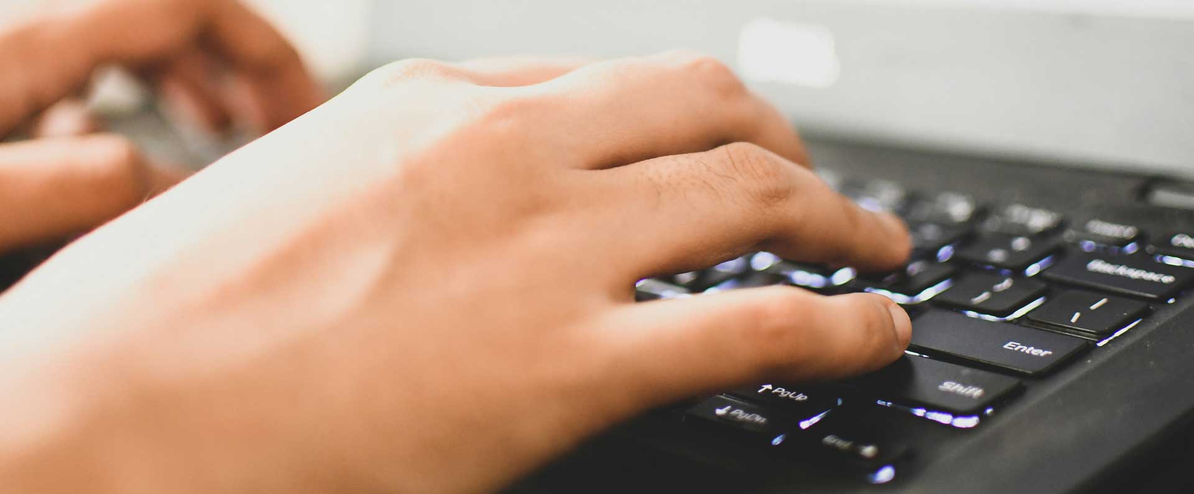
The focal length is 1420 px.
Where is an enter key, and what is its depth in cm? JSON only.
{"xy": [992, 343], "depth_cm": 25.1}
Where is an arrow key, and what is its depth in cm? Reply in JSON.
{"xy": [791, 400], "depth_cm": 23.6}
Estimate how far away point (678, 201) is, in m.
0.253
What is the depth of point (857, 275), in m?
0.293
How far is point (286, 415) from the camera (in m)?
0.224
